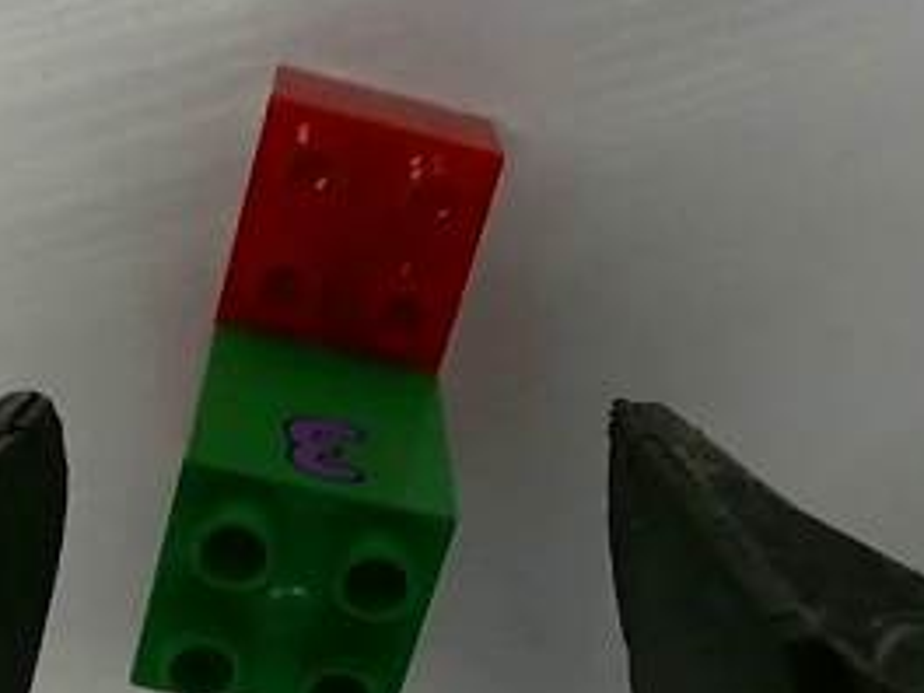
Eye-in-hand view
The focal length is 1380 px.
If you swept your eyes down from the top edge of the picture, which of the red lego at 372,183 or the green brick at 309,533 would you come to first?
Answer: the red lego
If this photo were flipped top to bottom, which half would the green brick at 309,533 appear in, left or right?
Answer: left
